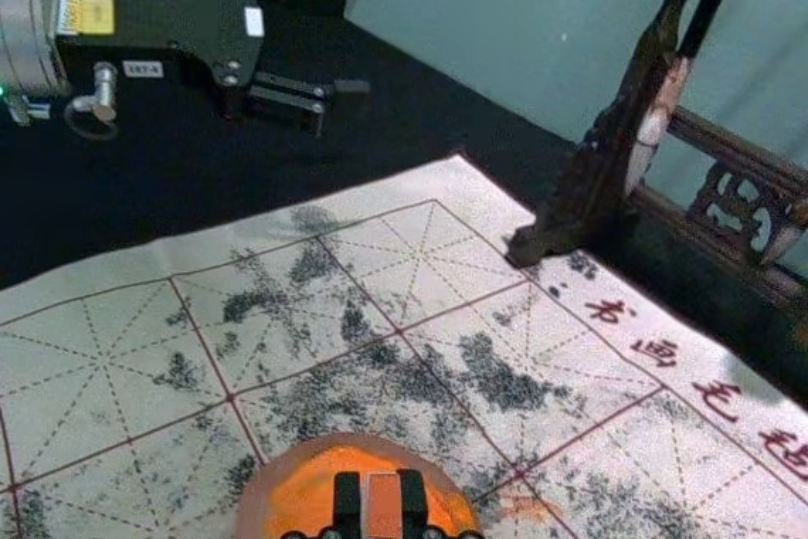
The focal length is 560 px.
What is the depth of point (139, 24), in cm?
26.2
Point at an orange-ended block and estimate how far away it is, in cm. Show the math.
Position in the image: (384, 487)
Edges: (384, 474), (384, 538)
Size in pixels = 538 - 474 = 64 px
Actual size: about 1.6 cm
Depth = focal length * actual size / size in pixels = 560 * 1.6 / 64 = 14.0 cm
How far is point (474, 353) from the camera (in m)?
0.299
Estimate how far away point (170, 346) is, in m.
0.293
